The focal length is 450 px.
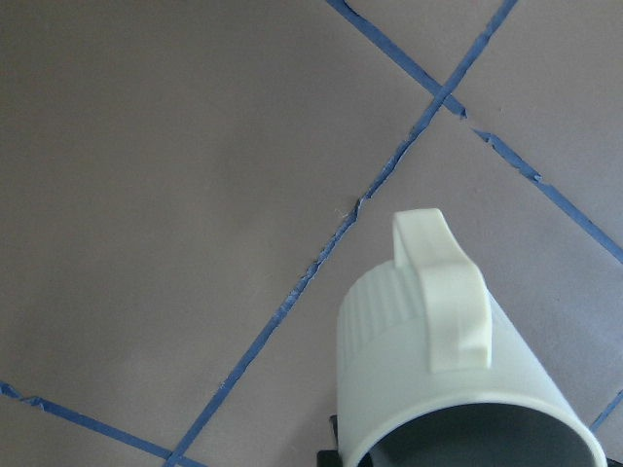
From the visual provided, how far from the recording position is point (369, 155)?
36.9 cm

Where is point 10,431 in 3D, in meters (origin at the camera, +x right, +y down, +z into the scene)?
(-0.248, 0.161, 0.369)

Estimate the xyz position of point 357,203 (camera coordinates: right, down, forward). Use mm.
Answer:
(38, -27, 378)

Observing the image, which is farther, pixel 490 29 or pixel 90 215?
pixel 490 29

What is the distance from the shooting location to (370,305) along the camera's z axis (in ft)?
0.615

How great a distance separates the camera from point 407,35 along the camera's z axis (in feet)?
1.145

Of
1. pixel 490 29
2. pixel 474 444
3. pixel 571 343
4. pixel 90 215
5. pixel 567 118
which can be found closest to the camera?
pixel 474 444

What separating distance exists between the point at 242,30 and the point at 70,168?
159mm

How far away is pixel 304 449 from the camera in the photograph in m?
0.433

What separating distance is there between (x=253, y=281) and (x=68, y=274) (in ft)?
0.462

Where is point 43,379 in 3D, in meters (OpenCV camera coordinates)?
(-0.216, 0.116, 0.363)

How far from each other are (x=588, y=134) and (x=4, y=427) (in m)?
0.559

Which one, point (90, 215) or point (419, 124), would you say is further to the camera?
point (419, 124)

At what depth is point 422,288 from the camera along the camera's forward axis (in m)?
0.161

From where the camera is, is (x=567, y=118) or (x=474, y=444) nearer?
(x=474, y=444)

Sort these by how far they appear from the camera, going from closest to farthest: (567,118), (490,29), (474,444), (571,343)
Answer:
(474,444) < (490,29) < (567,118) < (571,343)

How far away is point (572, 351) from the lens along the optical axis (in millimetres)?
472

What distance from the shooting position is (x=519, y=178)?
403 millimetres

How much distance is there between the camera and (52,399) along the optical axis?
368 millimetres

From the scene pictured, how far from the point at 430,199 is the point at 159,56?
0.792 feet

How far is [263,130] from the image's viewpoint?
1.136 feet

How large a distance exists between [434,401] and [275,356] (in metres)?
0.270

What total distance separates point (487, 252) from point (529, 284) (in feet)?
0.200
